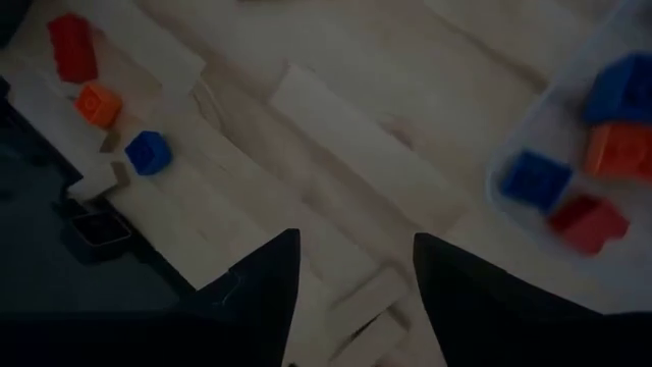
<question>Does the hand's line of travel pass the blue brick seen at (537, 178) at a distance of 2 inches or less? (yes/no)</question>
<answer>no</answer>
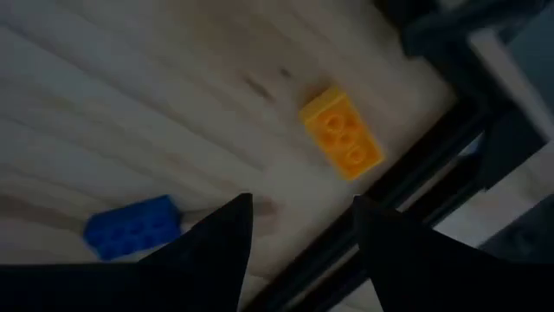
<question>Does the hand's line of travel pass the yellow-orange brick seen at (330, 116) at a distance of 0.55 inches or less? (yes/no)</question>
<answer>no</answer>
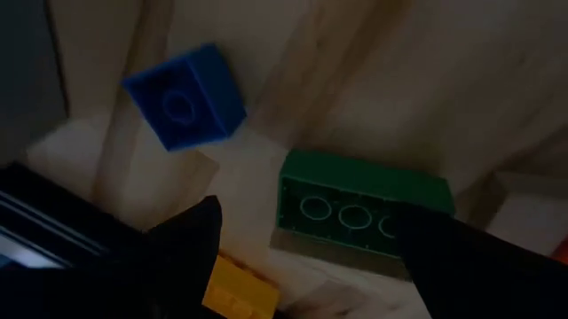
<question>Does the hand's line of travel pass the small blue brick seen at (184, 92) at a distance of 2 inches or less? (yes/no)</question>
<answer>no</answer>
